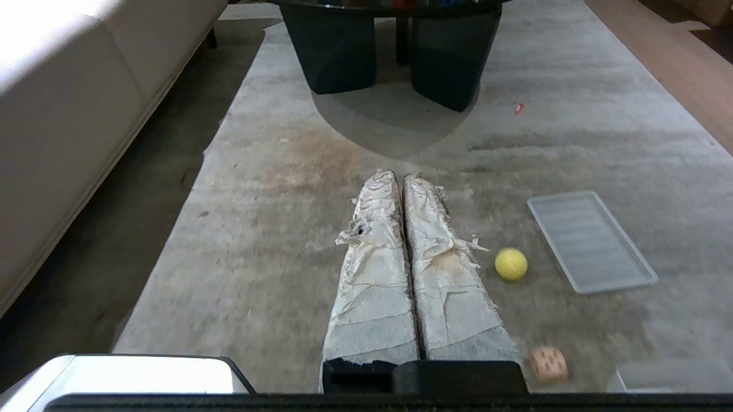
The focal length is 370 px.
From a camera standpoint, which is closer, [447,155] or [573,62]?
[447,155]

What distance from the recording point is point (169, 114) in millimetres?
1314

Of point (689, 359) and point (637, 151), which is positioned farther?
point (637, 151)

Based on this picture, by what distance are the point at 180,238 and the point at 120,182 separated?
33.5 cm

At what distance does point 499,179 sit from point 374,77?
2.012 ft

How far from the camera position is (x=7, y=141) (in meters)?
0.655

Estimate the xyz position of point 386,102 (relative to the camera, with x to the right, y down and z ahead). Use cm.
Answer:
(6.2, -37.1, 128.8)

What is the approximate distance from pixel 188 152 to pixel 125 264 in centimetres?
41.8

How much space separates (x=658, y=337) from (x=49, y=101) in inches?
50.91

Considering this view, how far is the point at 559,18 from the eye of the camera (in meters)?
1.667

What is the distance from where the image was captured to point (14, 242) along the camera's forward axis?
2.208 ft

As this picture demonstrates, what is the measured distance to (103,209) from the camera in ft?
3.341

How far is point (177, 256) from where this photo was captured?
35.49 inches

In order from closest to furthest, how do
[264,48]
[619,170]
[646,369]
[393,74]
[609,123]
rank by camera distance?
1. [646,369]
2. [619,170]
3. [609,123]
4. [393,74]
5. [264,48]

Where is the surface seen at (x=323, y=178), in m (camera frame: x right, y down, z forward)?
(-0.130, -0.084, 1.052)

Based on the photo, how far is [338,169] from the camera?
1.074m

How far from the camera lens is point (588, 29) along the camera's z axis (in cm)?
158.2
